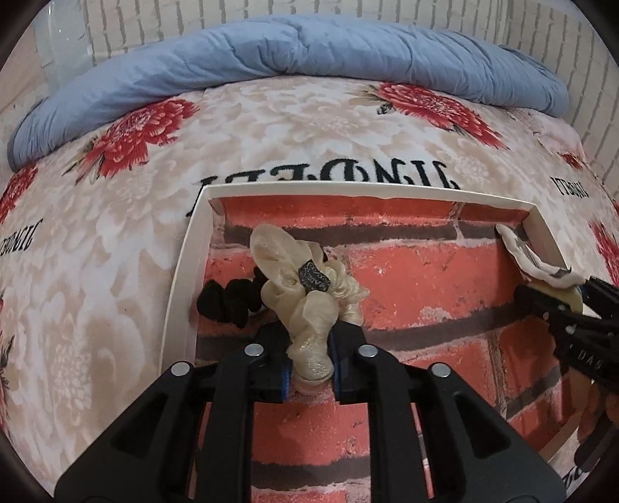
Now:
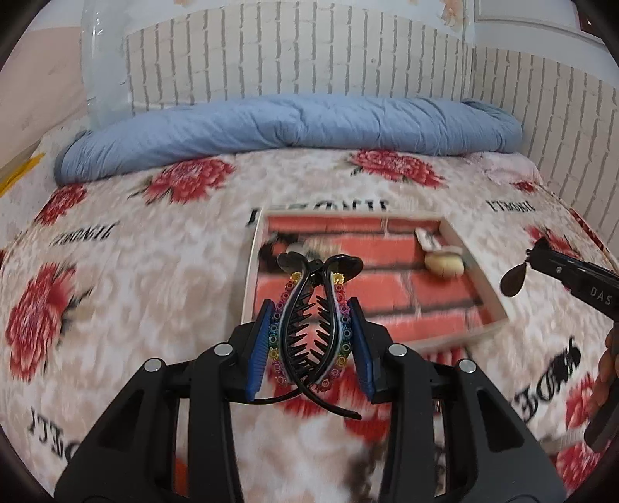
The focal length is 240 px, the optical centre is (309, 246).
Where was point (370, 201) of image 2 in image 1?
[418, 162]
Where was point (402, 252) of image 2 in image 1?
[486, 280]
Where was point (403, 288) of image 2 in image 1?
[490, 366]
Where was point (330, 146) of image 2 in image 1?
[340, 74]
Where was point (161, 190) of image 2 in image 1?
[95, 158]
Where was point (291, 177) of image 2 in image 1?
[280, 114]
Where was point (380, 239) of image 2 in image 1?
[450, 251]
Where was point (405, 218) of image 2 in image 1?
[485, 204]
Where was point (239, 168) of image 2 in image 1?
[203, 108]
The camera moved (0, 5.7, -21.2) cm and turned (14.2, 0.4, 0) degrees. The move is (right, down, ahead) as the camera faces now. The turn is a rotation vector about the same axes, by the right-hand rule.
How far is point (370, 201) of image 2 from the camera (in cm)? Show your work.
Match in image 1: (418, 162)
Lens distortion: too large to triangulate
Depth ≈ 47.0 cm
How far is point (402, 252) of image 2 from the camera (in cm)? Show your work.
Match in image 1: (486, 280)
Lens distortion: too large to triangulate
Depth ≈ 35.8 cm
